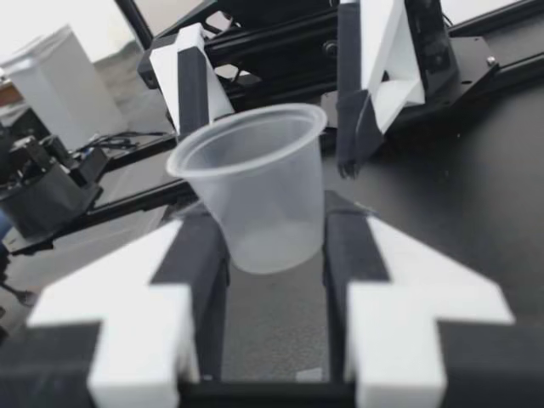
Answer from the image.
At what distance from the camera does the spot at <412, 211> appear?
The distance from the camera to the spot at <412, 211> is 18.6 inches.
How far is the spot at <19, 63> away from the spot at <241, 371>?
From the spot at <19, 63> to the spot at <241, 371> it is 129.0 inches.
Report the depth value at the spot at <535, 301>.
From the lens, the spot at <535, 301> is about 13.5 inches away.
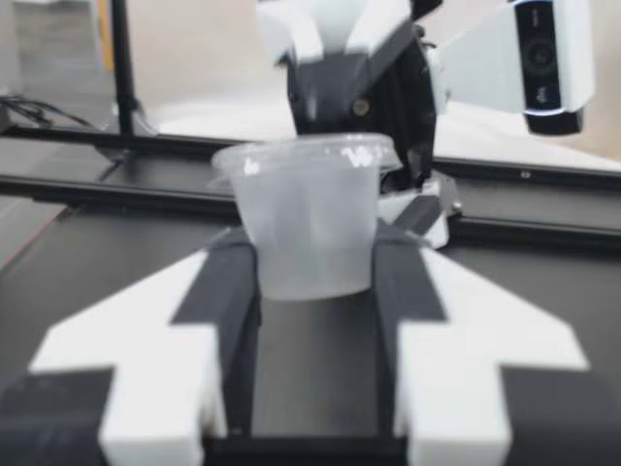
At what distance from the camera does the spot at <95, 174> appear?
The distance from the camera to the spot at <95, 174> is 30.1 inches.
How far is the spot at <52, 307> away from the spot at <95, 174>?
From the spot at <52, 307> to the spot at <95, 174> it is 11.8 inches.
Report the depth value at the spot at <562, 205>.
From the lens, the spot at <562, 205> is about 28.9 inches away.
